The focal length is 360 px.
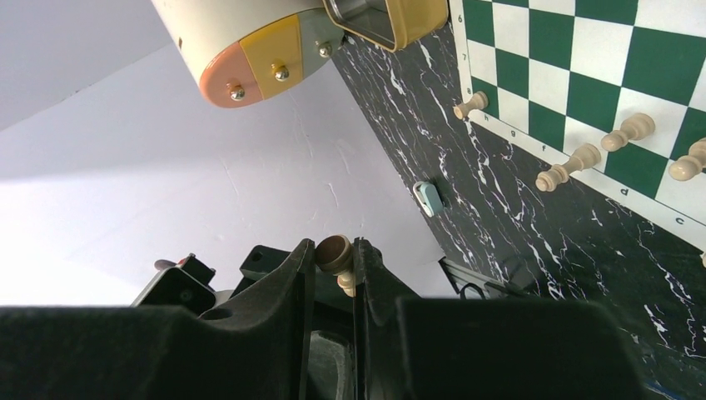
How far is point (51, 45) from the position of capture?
2.015 feet

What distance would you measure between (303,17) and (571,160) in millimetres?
361

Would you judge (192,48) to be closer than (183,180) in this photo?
Yes

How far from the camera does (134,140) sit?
2.518 feet

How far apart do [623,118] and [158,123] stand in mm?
814

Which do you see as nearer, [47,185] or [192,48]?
[192,48]

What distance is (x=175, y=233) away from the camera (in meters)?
0.782

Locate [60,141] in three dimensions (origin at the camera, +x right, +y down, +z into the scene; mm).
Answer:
(-613, -131, 746)

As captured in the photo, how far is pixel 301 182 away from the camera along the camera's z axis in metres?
0.813

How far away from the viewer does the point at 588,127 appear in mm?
259

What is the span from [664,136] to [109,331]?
27.8 centimetres

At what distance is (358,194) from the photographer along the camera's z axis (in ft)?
2.717

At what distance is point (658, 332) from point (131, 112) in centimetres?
92.1

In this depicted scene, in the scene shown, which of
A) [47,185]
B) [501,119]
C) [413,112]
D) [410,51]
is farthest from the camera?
[47,185]

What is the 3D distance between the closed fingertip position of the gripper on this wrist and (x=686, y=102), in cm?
20.4

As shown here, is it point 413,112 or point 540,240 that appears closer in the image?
point 540,240

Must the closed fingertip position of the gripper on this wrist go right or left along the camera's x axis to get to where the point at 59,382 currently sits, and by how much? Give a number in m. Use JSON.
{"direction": "left", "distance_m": 0.016}

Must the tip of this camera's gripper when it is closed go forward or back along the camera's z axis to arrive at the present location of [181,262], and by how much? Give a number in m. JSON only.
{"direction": "forward", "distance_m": 0.101}

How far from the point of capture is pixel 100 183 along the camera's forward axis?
760 mm

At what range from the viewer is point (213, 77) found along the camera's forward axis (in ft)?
1.565

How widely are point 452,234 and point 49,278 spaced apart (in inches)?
32.83

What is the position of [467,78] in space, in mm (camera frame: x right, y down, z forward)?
(114, -125, 361)

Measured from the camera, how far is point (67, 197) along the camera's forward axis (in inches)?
29.56

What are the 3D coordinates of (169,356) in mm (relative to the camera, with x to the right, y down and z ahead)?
(-17, 14, 32)

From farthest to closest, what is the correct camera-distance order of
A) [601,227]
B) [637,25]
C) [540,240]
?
[540,240], [601,227], [637,25]

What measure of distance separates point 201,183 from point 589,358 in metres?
0.836

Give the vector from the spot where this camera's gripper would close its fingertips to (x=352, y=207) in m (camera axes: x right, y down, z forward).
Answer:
(0.005, -0.008, 0.678)
